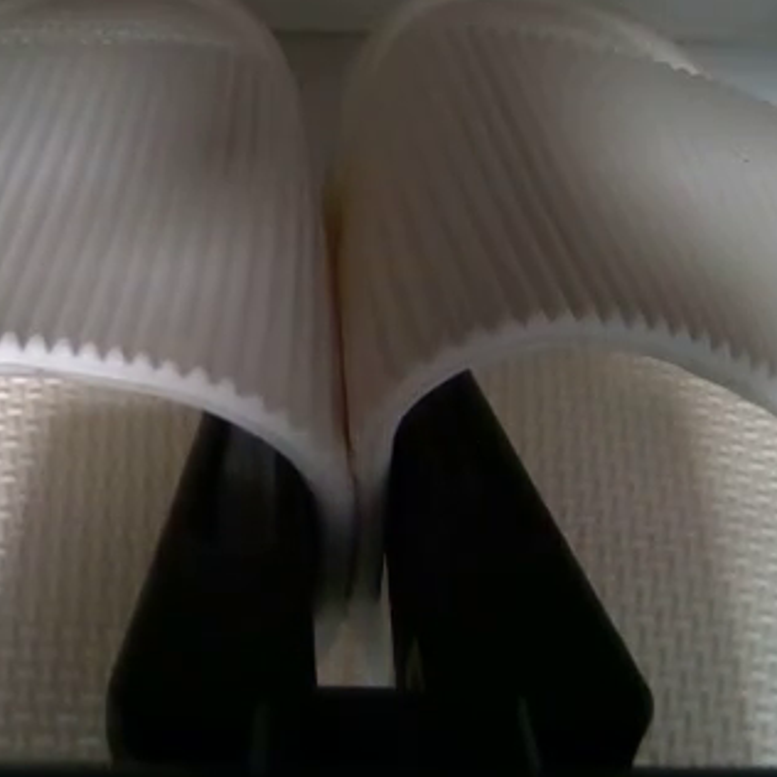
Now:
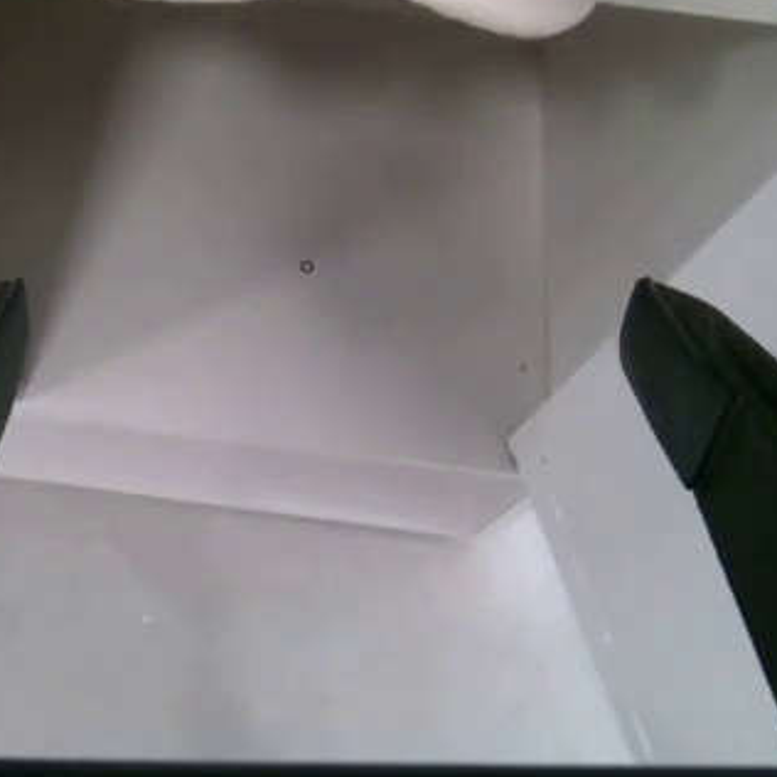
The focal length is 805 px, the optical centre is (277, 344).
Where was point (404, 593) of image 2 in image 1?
out of view
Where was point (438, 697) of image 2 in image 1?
out of view
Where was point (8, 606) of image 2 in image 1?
out of view
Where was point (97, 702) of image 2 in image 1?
out of view
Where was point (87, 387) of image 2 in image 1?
out of view
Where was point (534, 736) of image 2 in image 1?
out of view
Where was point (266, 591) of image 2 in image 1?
out of view
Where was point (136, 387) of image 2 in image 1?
out of view
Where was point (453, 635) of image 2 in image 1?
out of view
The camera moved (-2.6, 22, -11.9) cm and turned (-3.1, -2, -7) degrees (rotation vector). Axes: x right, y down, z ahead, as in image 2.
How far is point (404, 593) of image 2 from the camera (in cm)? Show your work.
In image 1: out of view, so can't triangulate
Depth ≈ 50.8 cm
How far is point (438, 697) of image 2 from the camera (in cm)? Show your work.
In image 1: out of view, so can't triangulate
Depth ≈ 48.5 cm
